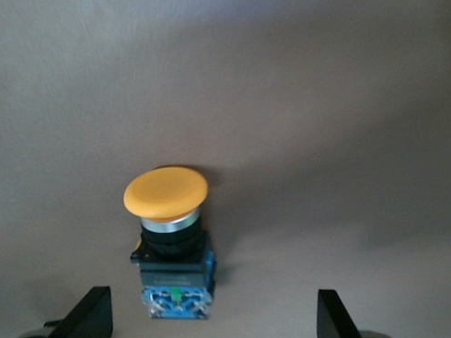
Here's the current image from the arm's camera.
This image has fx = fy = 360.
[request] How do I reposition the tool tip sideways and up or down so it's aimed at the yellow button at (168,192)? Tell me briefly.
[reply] About 23 mm to the left and 48 mm up.
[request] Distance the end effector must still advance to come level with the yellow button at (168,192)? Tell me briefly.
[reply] That'd be 7 mm.
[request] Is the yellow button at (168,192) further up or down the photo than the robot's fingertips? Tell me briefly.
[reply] The yellow button at (168,192) is further up in the photo.
